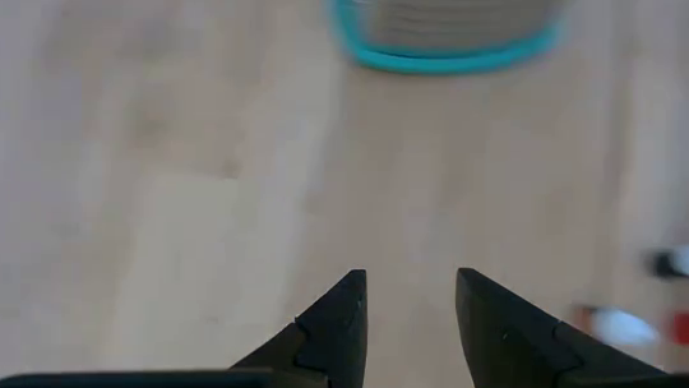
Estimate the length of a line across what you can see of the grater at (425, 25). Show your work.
Real size ≈ 14.2 cm
Opposite edges: (338, 25), (555, 25)
Apparent size = 555 − 338 = 217 px
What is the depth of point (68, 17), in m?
0.259
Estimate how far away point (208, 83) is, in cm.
25.9
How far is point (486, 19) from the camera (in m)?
0.238
